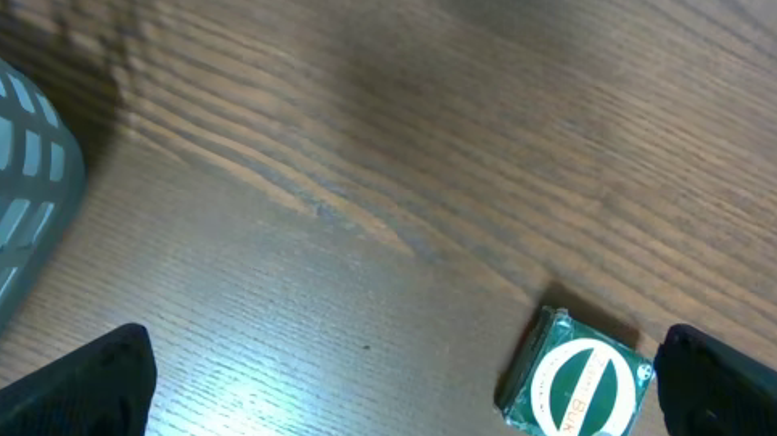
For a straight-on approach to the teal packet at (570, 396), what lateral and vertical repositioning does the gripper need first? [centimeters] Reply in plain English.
8.7 centimeters to the right and 14.8 centimeters down to line up with the teal packet at (570, 396).
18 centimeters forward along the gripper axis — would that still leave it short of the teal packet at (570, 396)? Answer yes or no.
no
